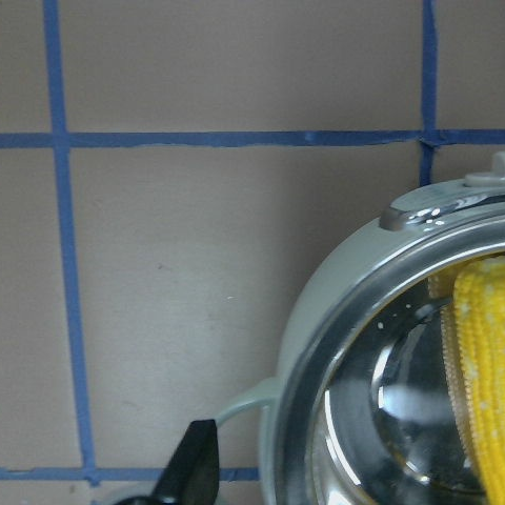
Before grasping the corn at (503, 360), does the gripper need to go left? Return a boolean.
false
Give the depth of the corn at (503, 360) relative to the camera. In m, please.
0.243 m
